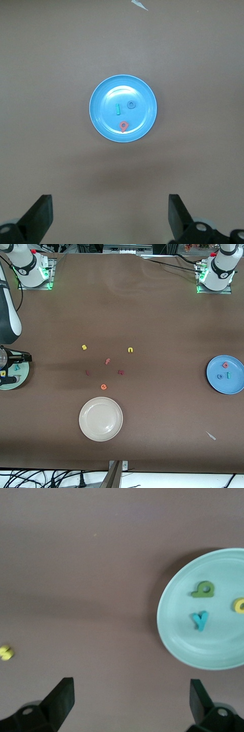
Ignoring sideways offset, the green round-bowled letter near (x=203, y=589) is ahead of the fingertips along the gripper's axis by 137 mm.
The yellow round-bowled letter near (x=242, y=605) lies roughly 224 mm from the fingertips.
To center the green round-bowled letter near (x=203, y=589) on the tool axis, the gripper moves 95 mm right and 77 mm up.
